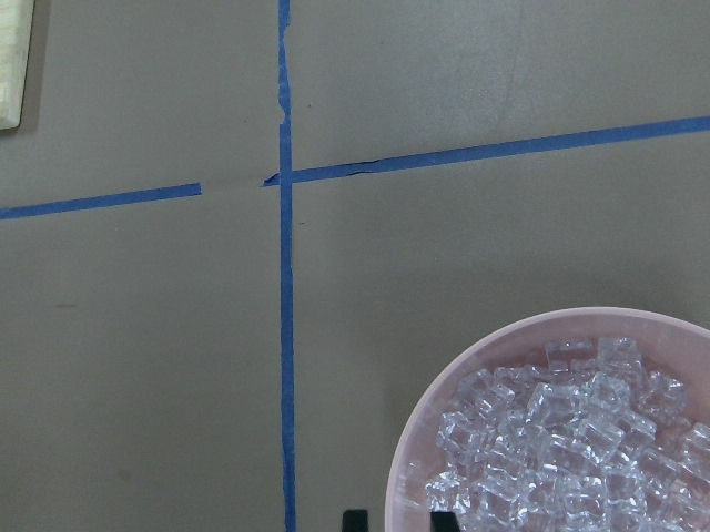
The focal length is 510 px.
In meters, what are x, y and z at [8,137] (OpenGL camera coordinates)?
(-0.320, 0.116, -0.469)

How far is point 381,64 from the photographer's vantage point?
40.0 centimetres

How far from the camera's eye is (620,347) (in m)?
0.263

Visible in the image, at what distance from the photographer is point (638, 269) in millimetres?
333

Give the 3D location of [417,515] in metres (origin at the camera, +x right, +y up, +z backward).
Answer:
(0.033, -0.137, -0.279)

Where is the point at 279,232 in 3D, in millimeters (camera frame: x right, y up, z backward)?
(-59, 25, -392)

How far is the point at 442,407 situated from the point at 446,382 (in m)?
0.029

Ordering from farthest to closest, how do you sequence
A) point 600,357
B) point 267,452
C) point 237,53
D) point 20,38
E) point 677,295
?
1. point 20,38
2. point 237,53
3. point 267,452
4. point 677,295
5. point 600,357

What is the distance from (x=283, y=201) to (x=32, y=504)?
30.5cm

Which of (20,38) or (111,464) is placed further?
(20,38)

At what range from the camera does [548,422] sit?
0.279m

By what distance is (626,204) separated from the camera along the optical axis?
341 mm

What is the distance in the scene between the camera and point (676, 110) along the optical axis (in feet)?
1.133

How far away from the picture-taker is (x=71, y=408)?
0.403m

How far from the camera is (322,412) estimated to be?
36.0 centimetres

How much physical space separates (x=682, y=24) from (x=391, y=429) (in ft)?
1.133

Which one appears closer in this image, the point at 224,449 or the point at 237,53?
the point at 224,449

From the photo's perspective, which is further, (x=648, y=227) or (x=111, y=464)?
(x=111, y=464)

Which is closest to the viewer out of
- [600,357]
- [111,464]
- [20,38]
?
[600,357]

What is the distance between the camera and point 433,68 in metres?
0.390

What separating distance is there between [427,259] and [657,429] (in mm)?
170

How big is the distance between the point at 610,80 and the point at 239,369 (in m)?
0.337

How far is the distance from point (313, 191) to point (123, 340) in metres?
0.191
